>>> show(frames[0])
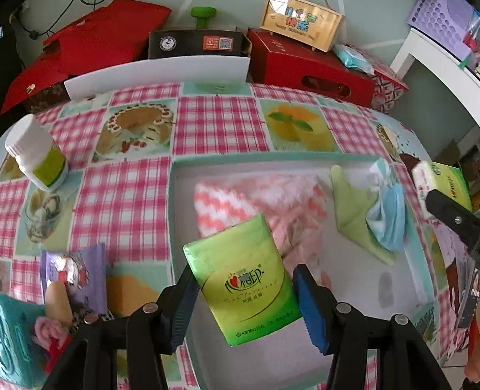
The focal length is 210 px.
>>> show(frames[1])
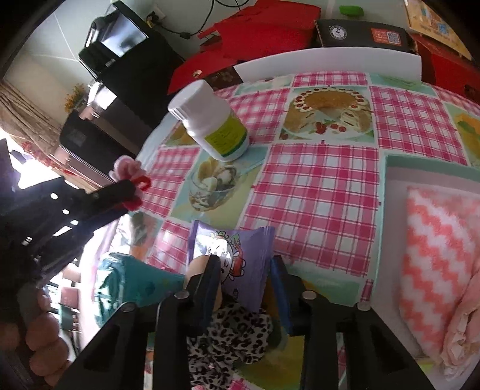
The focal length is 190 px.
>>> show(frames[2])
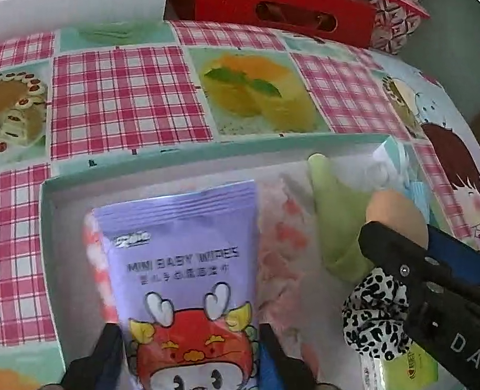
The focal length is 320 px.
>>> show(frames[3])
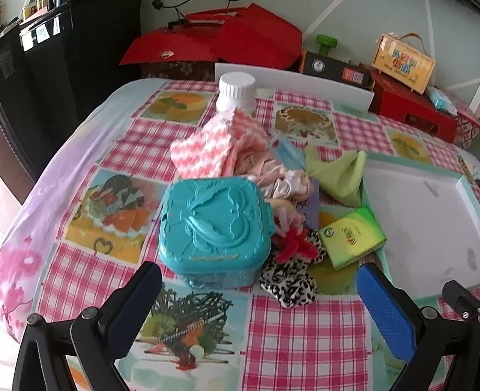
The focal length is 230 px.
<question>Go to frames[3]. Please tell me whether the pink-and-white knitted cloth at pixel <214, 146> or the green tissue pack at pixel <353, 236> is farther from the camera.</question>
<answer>the pink-and-white knitted cloth</answer>
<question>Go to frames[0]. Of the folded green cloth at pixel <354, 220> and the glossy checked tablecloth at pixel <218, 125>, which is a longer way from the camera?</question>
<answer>the glossy checked tablecloth</answer>
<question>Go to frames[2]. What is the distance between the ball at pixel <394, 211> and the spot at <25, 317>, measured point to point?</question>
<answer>215 mm</answer>
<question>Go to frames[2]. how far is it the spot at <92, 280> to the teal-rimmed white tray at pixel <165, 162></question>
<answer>84 mm</answer>
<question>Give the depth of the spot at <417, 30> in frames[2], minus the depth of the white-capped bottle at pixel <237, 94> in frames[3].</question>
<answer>518 mm</answer>
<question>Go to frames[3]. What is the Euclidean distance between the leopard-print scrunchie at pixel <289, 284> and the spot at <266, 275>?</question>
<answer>21 mm</answer>
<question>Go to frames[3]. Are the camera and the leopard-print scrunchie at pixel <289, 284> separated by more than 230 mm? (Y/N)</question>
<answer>N</answer>
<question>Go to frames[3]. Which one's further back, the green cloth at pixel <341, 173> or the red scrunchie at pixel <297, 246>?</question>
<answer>the green cloth</answer>
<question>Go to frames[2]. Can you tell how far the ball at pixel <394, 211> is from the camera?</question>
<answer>158 mm</answer>
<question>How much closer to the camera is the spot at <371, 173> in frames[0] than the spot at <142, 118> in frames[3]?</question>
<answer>104 mm</answer>
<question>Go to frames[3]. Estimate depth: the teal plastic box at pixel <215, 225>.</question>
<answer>158 mm</answer>
